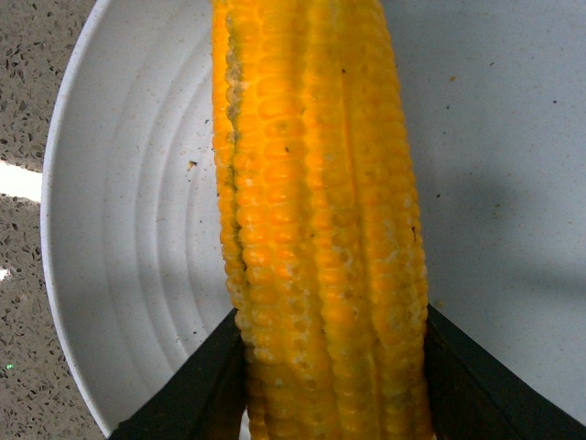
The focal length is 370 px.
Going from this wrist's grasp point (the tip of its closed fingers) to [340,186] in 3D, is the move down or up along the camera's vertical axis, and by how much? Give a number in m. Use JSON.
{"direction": "up", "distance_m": 0.030}

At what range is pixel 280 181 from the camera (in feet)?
0.23

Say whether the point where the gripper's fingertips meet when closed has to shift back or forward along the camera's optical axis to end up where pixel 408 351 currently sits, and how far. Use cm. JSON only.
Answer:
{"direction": "back", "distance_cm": 2.5}

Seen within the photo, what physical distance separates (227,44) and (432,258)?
84 mm

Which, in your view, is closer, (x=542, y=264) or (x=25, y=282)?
(x=542, y=264)

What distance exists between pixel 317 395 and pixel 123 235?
0.07 m

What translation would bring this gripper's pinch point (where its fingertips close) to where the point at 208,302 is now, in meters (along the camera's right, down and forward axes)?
(-0.036, 0.003, 0.020)

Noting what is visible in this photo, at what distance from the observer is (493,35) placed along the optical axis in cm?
10.3

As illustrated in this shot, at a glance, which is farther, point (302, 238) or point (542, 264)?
point (542, 264)

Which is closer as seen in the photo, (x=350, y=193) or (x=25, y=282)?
(x=350, y=193)

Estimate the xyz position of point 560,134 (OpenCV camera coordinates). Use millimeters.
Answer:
(78, -26, 105)

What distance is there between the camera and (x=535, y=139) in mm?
106

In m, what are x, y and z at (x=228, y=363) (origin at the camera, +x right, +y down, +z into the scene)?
(-0.013, 0.028, 0.073)

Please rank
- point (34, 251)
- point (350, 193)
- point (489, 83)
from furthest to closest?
1. point (34, 251)
2. point (489, 83)
3. point (350, 193)

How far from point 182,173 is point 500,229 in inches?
3.90

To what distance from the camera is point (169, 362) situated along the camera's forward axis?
11.6 cm

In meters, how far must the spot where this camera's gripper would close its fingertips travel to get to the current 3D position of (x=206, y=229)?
0.04

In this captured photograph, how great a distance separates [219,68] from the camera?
0.07m

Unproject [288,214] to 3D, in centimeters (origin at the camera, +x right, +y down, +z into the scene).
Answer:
(-0.1, -0.2, 7.1)

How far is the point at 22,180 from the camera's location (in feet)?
0.42

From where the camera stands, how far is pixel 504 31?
0.335ft

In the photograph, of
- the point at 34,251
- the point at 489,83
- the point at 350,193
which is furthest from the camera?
the point at 34,251

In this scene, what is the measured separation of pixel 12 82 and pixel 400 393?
0.496 feet

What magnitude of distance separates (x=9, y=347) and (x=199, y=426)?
121 mm

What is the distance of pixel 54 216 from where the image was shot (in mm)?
96

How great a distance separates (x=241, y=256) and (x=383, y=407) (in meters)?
0.04

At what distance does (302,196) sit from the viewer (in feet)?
0.23
